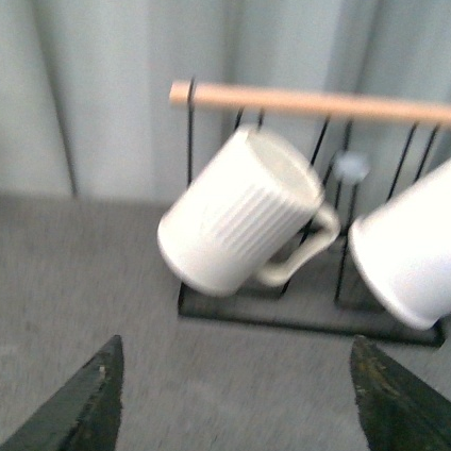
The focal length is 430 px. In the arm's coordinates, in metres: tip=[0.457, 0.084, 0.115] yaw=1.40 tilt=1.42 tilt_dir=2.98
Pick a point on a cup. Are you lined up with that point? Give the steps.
Cup: pixel (260, 189)
Going straight down, the gripper lands: below the picture
Offset right in the picture ≈ 0.028 m
Offset up in the picture ≈ 0.157 m
Picture right, in the arm's axes = (cos(yaw), sin(yaw)) = (cos(1.40), sin(1.40)) = (0.170, 0.985)
Picture up, in the arm's axes = (-sin(yaw), cos(yaw)) = (-0.985, 0.170)
Move = offset right × picture right + offset up × picture up = 0.028 × (0.170, 0.985) + 0.157 × (-0.985, 0.170) = (-0.150, 0.054) m
New position = tip + move = (0.457, 0.084) + (-0.150, 0.054) = (0.307, 0.138) m
Distance to move = √((-0.150)² + 0.054²) = 0.159 m
Lined up (within 0.02 m)? 0.159 ≥ 0.02, so no
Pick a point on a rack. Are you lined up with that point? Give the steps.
Rack: pixel (326, 298)
Going straight down, the gripper lands: below the picture
Offset right in the picture ≈ 0.102 m
Offset up in the picture ≈ 0.207 m
Picture right, in the arm's axes = (cos(yaw), sin(yaw)) = (cos(1.40), sin(1.40)) = (0.170, 0.985)
Picture up, in the arm's axes = (-sin(yaw), cos(yaw)) = (-0.985, 0.170)
Move = offset right × picture right + offset up × picture up = 0.102 × (0.170, 0.985) + 0.207 × (-0.985, 0.170) = (-0.187, 0.136) m
New position = tip + move = (0.457, 0.084) + (-0.187, 0.136) = (0.270, 0.220) m
Distance to move = √((-0.187)² + 0.136²) = 0.231 m
Lined up (within 0.02 m)? 0.231 ≥ 0.02, so no
